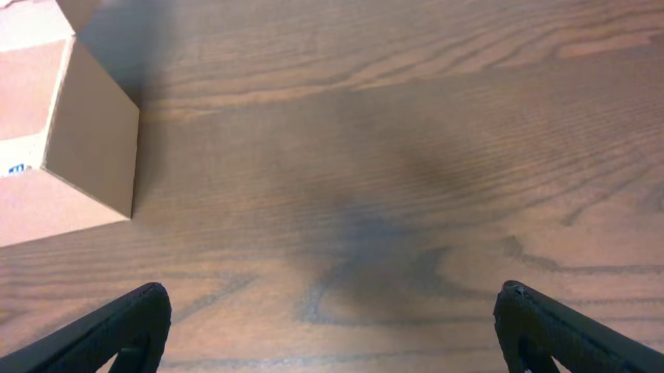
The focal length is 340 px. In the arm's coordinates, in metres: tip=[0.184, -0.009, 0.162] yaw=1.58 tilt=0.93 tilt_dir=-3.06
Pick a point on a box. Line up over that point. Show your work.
Box: at (67, 110)
Going straight down, the gripper lands at: (350, 344)
Offset right in the image ≈ -0.209 m
Offset up in the image ≈ 0.155 m
Image right, in the arm's axes = (cos(yaw), sin(yaw)) = (cos(1.58), sin(1.58)) = (-0.009, 1.000)
Image up, in the arm's axes = (-sin(yaw), cos(yaw)) = (-1.000, -0.009)
Move = offset right × image right + offset up × image up = -0.209 × (-0.009, 1.000) + 0.155 × (-1.000, -0.009) = (-0.153, -0.210) m
Goal = tip + move = (0.184, -0.009) + (-0.153, -0.210) = (0.031, -0.219) m
Distance to move = √((-0.153)² + (-0.210)²) = 0.260 m
Lined up already (within 0.02 m)? 0.260 ≥ 0.02, so no
